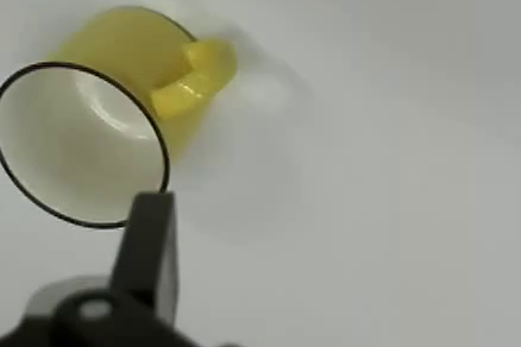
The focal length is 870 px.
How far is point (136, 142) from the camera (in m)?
0.501
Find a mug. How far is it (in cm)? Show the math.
Location: (96, 113)
Endpoints: (41, 207), (157, 13)
Apparent span = √((157 − 41)² + (207 − 13)²) = 226 px
Real span ≈ 12.0 cm
Distance = focal length × real span ÷ apparent span = 870 × 12.0 ÷ 226 = 46.2 cm
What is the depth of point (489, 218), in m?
0.487
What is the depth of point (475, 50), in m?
0.439
